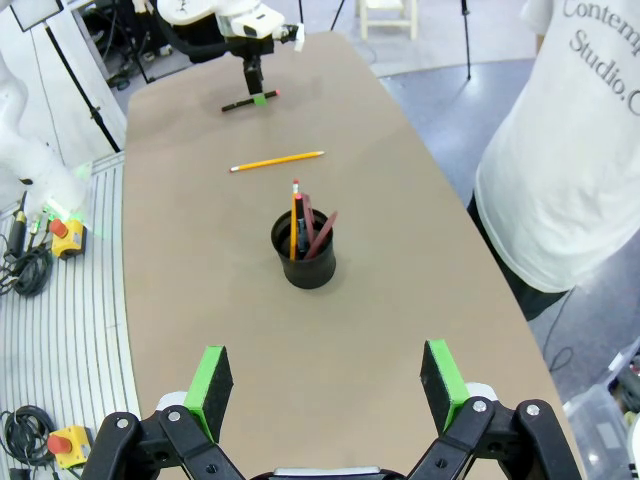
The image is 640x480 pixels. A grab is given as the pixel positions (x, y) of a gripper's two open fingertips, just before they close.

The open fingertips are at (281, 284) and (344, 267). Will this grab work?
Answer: No

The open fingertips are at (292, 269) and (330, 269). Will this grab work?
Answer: No

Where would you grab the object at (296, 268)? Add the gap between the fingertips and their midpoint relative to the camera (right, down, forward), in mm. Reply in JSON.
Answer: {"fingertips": [[277, 271], [339, 254]], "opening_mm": 88, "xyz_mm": [-16, 21, 496]}

